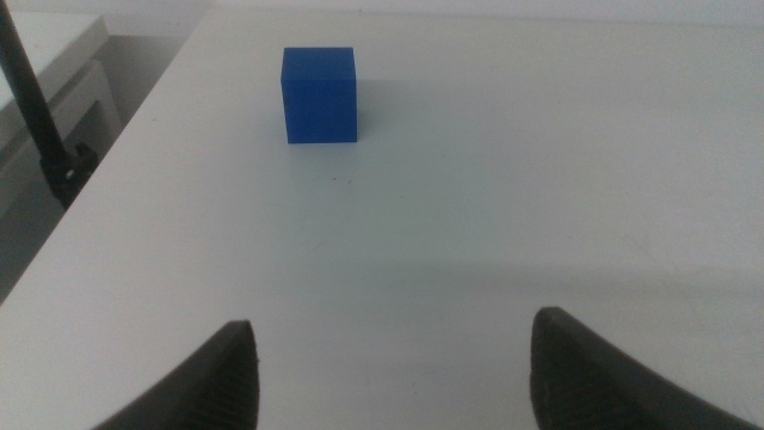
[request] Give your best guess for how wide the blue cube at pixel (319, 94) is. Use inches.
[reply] Somewhere near 2.0 in.
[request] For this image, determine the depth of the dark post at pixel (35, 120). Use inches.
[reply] Roughly 17.0 in from the viewpoint.
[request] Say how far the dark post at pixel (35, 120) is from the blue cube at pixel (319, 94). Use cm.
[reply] 24.3 cm
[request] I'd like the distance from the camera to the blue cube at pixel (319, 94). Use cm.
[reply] Somewhere near 36.9 cm.
